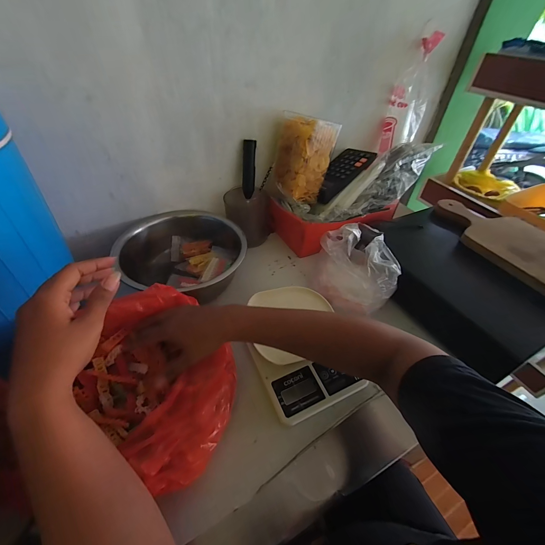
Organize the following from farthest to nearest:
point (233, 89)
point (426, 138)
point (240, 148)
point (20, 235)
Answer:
point (426, 138) → point (240, 148) → point (233, 89) → point (20, 235)

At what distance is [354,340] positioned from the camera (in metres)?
0.342

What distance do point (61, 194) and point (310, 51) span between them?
0.560 metres

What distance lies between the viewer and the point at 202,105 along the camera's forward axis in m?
0.520

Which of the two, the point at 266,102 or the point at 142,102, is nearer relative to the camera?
the point at 142,102

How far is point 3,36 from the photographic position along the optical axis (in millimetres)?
359

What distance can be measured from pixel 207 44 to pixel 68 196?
371 mm

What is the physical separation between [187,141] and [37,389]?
1.601 feet

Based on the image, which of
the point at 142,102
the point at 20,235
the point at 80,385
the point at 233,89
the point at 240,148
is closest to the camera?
the point at 20,235

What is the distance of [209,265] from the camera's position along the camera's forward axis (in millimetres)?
601

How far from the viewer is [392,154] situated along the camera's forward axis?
2.355 feet

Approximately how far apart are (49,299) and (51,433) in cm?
11.3

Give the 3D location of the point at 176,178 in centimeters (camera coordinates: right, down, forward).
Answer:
(-20.5, -20.1, 58.5)

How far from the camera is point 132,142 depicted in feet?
1.659

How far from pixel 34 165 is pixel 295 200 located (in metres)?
0.480

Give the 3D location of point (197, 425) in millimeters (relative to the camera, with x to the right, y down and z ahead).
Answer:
(-95, 194, 345)

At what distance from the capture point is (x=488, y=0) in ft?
2.066

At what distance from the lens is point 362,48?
0.588m

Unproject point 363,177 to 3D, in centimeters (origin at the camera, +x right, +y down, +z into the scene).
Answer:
(21.5, -22.6, 64.6)

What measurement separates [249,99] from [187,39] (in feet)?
0.463

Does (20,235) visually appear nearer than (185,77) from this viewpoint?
Yes

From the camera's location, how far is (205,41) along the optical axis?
1.511ft

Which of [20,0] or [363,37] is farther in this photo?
[363,37]
